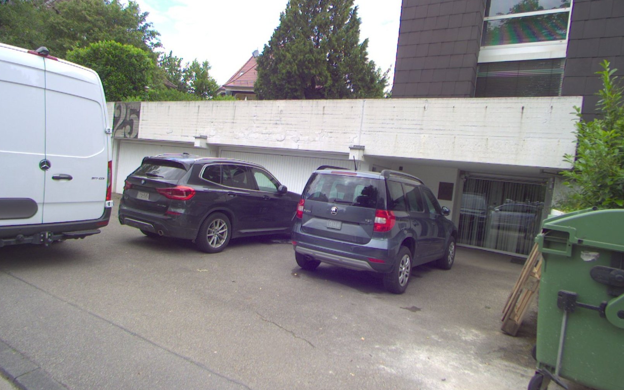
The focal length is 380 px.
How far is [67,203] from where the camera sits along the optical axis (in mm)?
4938

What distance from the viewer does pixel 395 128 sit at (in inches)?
353

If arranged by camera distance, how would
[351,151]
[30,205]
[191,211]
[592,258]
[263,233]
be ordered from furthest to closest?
[351,151]
[263,233]
[191,211]
[30,205]
[592,258]

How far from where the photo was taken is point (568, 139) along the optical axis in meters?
7.27

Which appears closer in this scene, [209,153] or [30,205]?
[30,205]

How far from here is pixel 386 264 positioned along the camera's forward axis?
4.99m

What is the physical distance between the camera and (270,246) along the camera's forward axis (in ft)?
26.2

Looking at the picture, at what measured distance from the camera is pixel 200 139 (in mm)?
11850

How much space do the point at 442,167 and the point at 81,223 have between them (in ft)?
28.7

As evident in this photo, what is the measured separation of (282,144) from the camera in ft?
34.6

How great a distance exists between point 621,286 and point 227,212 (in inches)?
223

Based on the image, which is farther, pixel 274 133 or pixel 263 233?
pixel 274 133

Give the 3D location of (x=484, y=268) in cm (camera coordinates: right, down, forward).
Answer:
(360, 148, 802)

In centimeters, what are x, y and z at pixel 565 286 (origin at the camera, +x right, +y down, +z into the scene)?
(180, 63, 274)

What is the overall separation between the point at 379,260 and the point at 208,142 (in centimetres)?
844

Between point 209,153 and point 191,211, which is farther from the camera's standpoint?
point 209,153

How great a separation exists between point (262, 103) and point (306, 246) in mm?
6391

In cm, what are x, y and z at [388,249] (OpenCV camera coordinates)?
(100, 69, 504)

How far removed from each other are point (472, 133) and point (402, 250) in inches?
161

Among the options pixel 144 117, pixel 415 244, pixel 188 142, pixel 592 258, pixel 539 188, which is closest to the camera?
pixel 592 258

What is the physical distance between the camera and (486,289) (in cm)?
619

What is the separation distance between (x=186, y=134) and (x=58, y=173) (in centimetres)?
796

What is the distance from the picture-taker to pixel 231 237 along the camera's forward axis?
7.00 meters
